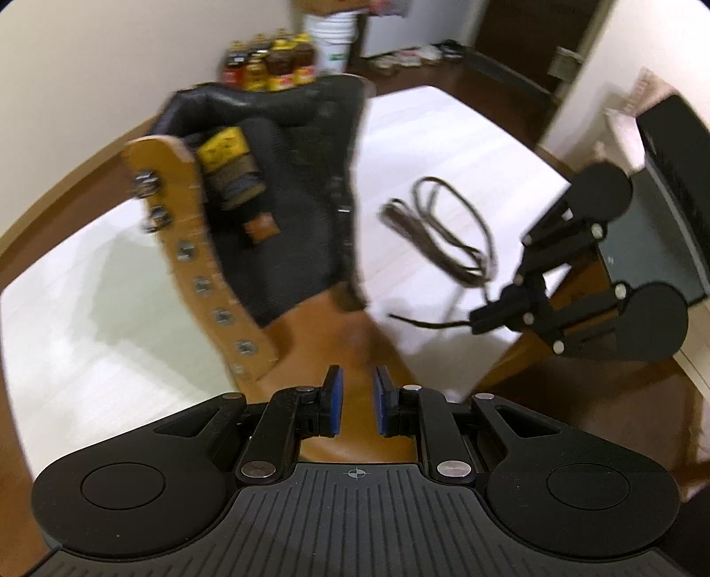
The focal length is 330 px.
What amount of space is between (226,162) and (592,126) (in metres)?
1.949

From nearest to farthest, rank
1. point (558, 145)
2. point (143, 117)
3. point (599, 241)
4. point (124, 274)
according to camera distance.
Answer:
1. point (599, 241)
2. point (124, 274)
3. point (143, 117)
4. point (558, 145)

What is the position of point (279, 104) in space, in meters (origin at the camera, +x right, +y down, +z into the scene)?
(-0.045, -0.113, 0.172)

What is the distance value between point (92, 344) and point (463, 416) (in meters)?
0.327

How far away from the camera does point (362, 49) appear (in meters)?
1.700

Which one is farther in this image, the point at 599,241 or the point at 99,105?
the point at 99,105

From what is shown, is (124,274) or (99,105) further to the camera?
(99,105)

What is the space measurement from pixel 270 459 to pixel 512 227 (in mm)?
423

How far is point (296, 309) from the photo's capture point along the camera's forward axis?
20.5 cm

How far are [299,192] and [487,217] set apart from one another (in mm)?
295

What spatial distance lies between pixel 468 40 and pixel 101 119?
3094 mm

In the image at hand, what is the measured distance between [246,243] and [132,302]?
179 millimetres

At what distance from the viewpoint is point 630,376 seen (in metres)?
1.072

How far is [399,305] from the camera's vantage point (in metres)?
0.323

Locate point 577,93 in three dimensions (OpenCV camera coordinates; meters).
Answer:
(1.187, -1.066, 1.227)

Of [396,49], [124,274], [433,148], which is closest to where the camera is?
[124,274]

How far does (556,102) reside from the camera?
2192 millimetres

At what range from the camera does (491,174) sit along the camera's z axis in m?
0.446

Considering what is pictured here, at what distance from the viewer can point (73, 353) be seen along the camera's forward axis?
0.236 m

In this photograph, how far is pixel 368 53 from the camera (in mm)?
1771

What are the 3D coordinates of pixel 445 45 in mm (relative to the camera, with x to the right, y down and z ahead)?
(786, -2142, 2207)

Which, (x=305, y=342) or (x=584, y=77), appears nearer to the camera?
(x=305, y=342)

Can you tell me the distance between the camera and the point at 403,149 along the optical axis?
44.6cm
